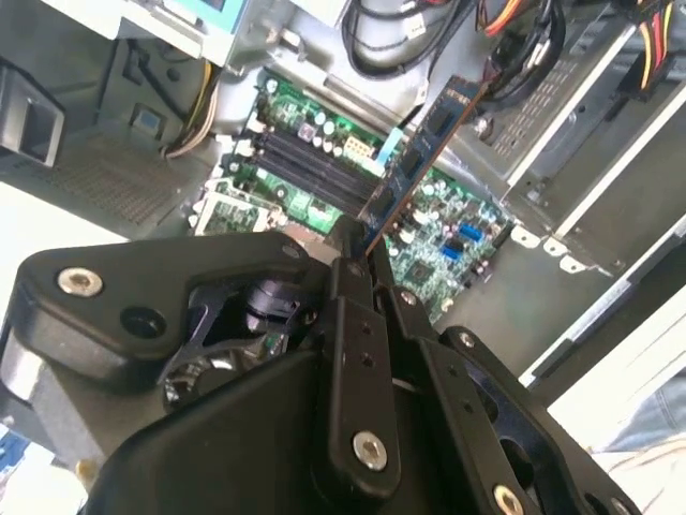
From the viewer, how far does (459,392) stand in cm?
8.4

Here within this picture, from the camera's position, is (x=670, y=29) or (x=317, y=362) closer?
(x=317, y=362)

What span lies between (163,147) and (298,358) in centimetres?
30.6

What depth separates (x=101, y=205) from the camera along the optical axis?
239 millimetres

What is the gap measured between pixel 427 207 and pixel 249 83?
178 mm

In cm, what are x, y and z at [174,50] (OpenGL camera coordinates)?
(-12.8, 15.7, -32.0)

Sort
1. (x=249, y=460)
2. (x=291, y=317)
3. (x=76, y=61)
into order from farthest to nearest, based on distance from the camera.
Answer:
(x=76, y=61) > (x=291, y=317) > (x=249, y=460)

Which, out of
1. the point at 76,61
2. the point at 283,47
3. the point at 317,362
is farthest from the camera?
the point at 283,47

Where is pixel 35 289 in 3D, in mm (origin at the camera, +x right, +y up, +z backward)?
(-47, -5, -64)

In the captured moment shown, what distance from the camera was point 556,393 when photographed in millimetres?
256

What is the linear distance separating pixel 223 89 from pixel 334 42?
94 millimetres

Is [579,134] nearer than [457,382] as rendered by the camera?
No

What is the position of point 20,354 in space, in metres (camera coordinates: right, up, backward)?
(-0.051, -0.016, -0.067)

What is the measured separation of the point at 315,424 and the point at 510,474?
33 millimetres

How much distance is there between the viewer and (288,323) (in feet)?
0.36

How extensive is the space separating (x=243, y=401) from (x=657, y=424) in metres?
1.06

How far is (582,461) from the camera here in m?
0.09

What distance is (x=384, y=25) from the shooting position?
314 millimetres

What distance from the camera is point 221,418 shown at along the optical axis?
6.4cm

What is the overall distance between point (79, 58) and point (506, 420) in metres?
0.32

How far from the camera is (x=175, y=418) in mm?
61

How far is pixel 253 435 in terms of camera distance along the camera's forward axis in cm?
6.4

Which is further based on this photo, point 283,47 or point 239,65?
point 283,47
